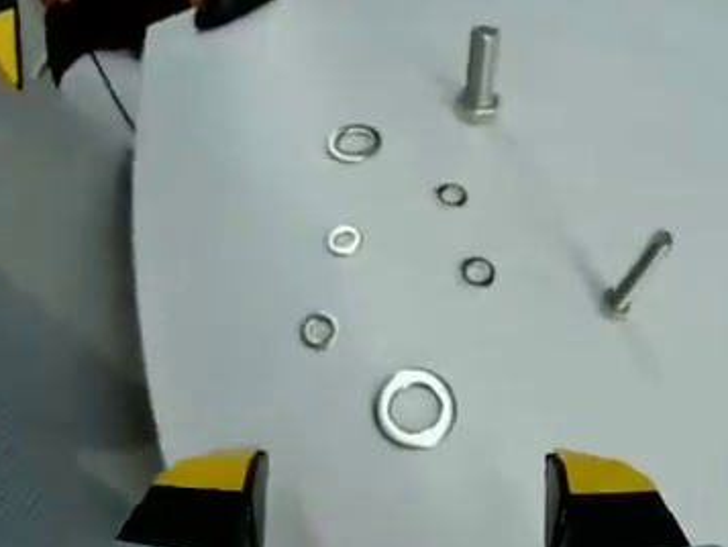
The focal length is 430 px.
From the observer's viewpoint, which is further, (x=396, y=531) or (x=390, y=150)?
(x=390, y=150)

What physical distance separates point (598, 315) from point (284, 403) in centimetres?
15.6

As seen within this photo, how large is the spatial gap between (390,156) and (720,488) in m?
0.266

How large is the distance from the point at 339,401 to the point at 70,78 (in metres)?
1.175

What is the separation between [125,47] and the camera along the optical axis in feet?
2.873

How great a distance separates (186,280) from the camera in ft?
0.744

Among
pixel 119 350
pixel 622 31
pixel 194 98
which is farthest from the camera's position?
pixel 622 31

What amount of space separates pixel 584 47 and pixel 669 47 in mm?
132

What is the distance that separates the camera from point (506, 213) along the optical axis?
9.06 inches

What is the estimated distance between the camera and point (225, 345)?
0.203 meters

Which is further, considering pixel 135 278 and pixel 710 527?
pixel 135 278

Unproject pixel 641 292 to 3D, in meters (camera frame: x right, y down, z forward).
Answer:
(0.145, 0.011, 0.194)

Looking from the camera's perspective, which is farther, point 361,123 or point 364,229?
point 361,123

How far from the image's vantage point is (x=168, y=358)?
20.2cm

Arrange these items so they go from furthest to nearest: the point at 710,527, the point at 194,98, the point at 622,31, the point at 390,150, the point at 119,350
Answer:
the point at 622,31, the point at 194,98, the point at 390,150, the point at 119,350, the point at 710,527

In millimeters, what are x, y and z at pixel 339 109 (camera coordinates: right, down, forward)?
(-18, -118, 296)

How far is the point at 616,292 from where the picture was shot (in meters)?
0.185

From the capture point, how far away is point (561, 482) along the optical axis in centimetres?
8.2

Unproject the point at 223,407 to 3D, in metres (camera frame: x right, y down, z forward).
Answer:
(-0.065, 0.061, 0.186)

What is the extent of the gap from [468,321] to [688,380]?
0.119 meters

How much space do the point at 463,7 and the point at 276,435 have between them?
43.4cm

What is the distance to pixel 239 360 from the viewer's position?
19.8 centimetres

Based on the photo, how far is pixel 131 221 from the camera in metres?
0.261
